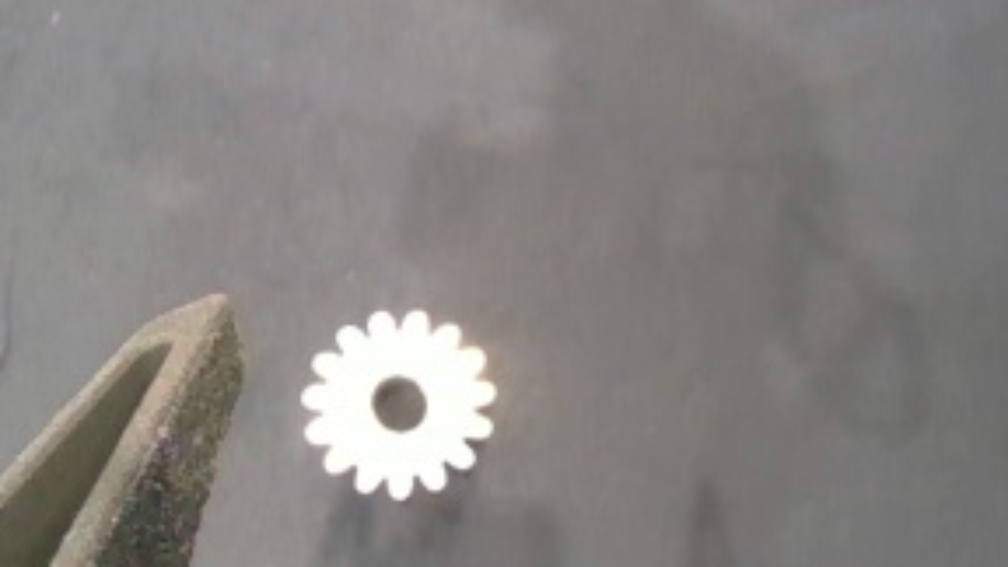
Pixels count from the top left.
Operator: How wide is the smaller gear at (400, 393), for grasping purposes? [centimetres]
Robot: approx. 4.8 centimetres
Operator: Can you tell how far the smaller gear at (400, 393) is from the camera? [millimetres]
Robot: approx. 313 millimetres
